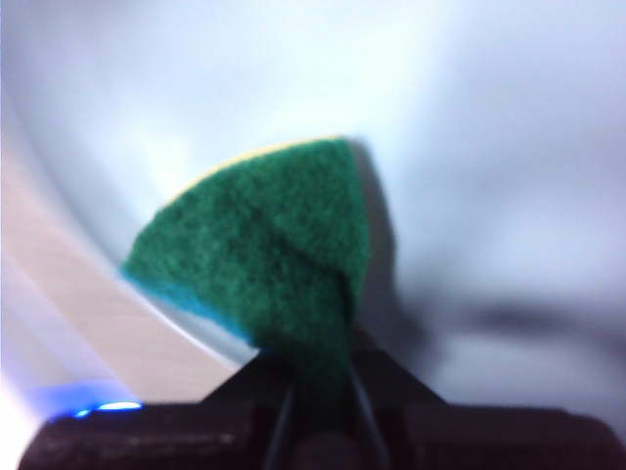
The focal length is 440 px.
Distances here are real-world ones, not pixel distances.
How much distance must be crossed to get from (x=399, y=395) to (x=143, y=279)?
0.072m

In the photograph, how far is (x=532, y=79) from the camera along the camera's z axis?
10.6 centimetres

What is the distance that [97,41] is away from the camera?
0.136 metres

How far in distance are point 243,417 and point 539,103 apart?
0.099 meters

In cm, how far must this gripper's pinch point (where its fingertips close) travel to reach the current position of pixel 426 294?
3.5

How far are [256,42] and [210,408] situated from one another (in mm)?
99

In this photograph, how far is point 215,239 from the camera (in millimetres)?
109

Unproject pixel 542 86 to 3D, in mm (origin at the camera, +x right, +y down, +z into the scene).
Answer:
(53, -35, 106)

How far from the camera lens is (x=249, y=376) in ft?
0.294

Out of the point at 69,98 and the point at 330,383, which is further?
the point at 69,98

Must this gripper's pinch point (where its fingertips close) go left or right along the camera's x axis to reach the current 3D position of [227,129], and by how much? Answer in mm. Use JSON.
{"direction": "left", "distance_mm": 29}

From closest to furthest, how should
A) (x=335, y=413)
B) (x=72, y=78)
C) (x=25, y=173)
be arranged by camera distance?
(x=335, y=413) → (x=72, y=78) → (x=25, y=173)

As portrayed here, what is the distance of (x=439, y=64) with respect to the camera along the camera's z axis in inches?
4.34

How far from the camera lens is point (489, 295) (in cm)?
13.5

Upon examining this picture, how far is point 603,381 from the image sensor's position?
0.451 feet

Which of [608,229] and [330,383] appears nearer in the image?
[330,383]

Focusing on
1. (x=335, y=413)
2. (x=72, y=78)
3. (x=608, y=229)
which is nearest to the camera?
(x=335, y=413)

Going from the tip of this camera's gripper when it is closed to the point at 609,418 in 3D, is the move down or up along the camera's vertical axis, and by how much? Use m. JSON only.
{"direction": "down", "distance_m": 0.034}

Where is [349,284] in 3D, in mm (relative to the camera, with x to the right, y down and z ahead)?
(8, 14, 122)

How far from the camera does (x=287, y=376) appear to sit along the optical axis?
9.0 centimetres

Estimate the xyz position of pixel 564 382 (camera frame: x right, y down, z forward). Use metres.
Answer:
(0.078, 0.047, 0.141)

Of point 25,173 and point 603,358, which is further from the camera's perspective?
point 25,173

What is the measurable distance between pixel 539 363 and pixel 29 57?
194 mm

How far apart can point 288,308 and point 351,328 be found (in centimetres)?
2.1

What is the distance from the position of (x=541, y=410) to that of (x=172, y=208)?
0.092 metres

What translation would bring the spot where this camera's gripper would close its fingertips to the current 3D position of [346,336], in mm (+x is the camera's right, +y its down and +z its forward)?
(6, -1, -28)

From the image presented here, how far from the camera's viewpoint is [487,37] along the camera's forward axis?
0.344ft
